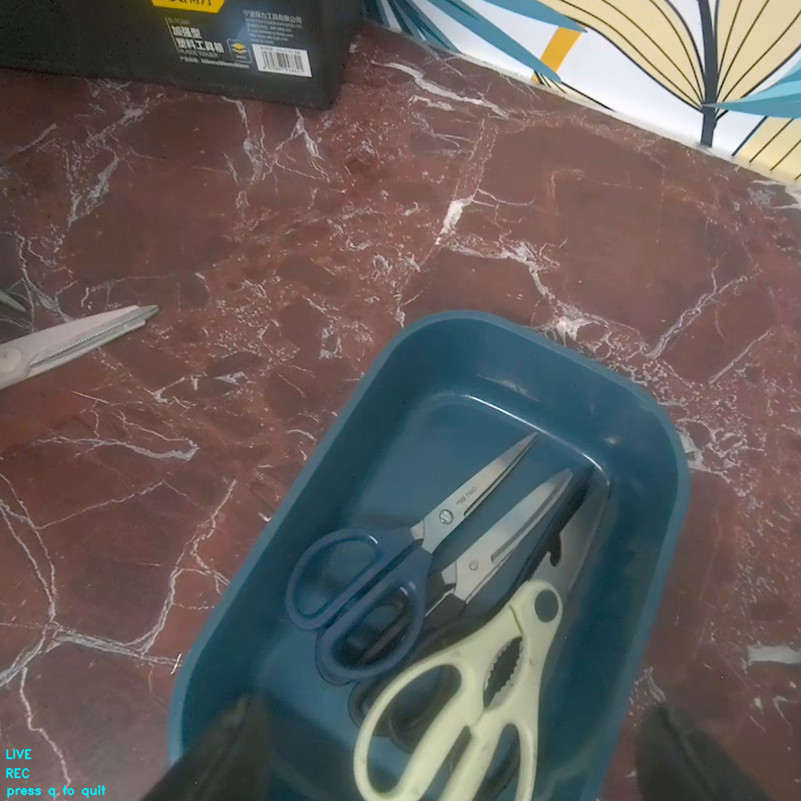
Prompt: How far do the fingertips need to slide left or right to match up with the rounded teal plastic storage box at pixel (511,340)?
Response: Right 3.0 centimetres.

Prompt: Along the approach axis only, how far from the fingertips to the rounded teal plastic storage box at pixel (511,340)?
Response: 22.1 centimetres.

